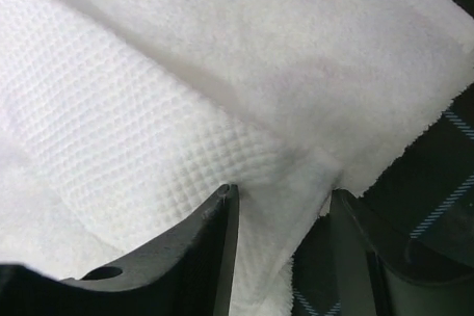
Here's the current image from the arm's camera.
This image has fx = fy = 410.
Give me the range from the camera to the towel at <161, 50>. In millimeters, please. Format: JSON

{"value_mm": 171}

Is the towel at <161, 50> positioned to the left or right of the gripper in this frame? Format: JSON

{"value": "left"}

